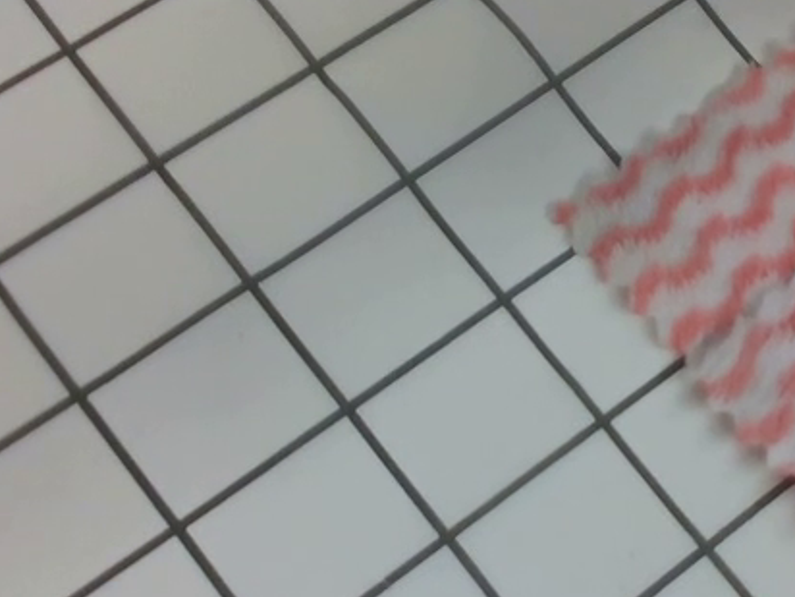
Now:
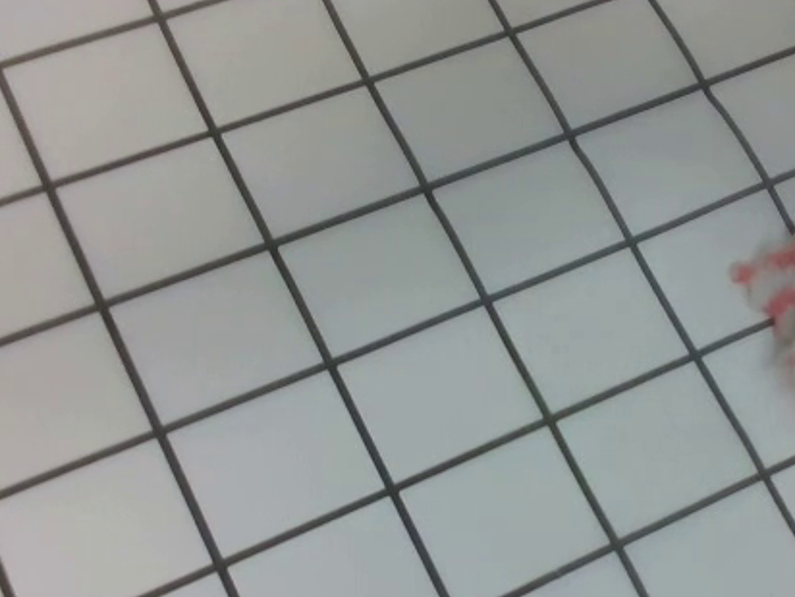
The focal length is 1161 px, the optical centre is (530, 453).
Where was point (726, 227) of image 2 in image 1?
[518, 144]
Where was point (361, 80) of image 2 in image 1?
[66, 52]
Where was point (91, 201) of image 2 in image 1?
out of view
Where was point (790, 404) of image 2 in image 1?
[620, 337]
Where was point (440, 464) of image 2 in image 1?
[233, 486]
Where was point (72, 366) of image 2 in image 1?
out of view
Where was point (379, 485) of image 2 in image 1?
[165, 526]
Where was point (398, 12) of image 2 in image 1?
out of view
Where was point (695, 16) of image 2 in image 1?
out of view
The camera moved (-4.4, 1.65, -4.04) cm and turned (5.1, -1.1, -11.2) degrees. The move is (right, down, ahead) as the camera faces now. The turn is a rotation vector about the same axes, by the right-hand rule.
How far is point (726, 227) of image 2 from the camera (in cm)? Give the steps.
In image 1: (518, 144)
Lens distortion: small
With the camera's turn undone = (518, 144) rotated by (-5.1, 1.1, 11.2) degrees = (589, 257)
Disparity in x = 589 - 726 = -137 px
Pixels from centre = 589 - 530 = 59 px
Depth = (focal length · move right - pixels from centre · move ahead) / disparity = (1161 · (-4.4) - 59 · (-4.04)) / (-137) = (-5108.4 - (-238.36)) / (-137) = -4870.04 / (-137) = 35.5 cm
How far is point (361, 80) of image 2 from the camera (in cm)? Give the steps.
In image 1: (66, 52)
Lens distortion: small
With the camera's turn undone = (66, 52) rotated by (-5.1, 1.1, 11.2) degrees = (178, 90)
Disparity in x = 178 - 361 = -183 px
Pixels from centre = 178 - 530 = -352 px
Depth = (focal length · move right - pixels from centre · move ahead) / disparity = (1161 · (-4.4) - (-352) · (-4.04)) / (-183) = (-5108.4 - 1422.08) / (-183) = -6530.48 / (-183) = 35.7 cm
